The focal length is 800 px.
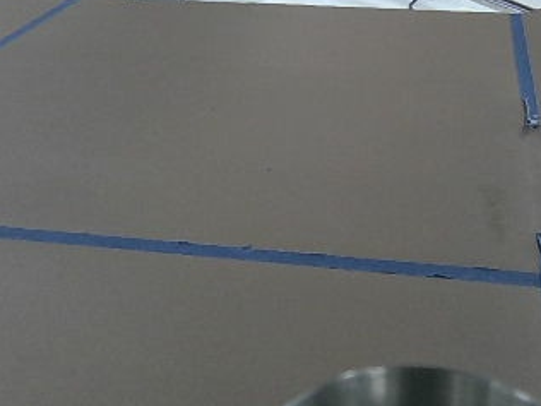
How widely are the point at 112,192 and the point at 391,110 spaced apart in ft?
0.605

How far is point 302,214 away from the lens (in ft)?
1.274

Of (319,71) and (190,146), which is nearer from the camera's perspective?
(190,146)

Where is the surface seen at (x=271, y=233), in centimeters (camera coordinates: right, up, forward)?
(0.1, -1.4, 37.6)

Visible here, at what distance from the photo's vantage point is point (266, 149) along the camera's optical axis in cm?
45.6

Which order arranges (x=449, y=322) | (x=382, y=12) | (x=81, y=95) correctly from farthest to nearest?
(x=382, y=12) → (x=81, y=95) → (x=449, y=322)

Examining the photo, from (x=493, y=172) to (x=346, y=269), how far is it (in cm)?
12.1

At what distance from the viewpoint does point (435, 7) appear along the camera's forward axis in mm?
1052

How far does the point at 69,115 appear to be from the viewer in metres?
0.509

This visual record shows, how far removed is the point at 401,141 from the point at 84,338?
0.223 meters

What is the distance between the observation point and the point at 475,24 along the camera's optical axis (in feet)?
2.116

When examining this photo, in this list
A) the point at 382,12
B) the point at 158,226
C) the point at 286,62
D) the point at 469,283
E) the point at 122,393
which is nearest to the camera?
the point at 122,393

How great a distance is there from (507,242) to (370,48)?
0.279 m

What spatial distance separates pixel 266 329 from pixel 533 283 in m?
0.115

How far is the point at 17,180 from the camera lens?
0.434m

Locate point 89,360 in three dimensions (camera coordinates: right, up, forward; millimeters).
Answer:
(-67, -58, 303)

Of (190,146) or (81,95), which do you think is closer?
(190,146)

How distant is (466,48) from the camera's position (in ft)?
1.949

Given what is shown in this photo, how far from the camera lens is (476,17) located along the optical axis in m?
0.664

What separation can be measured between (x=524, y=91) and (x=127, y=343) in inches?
12.88

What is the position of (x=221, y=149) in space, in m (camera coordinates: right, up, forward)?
(-0.028, 0.030, 0.458)

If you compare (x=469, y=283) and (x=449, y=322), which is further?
(x=469, y=283)

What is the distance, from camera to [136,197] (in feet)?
1.350
